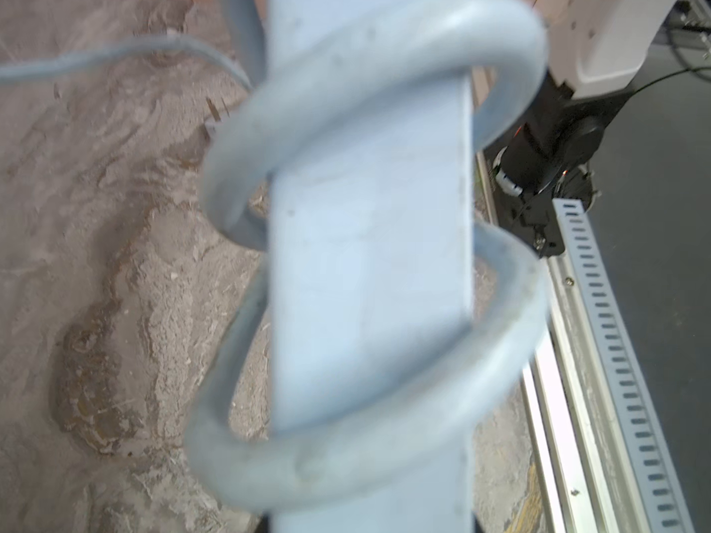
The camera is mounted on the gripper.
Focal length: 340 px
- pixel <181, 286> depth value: 31.3 cm
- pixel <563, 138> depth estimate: 30.0 cm
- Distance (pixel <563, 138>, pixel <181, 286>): 37.1 cm
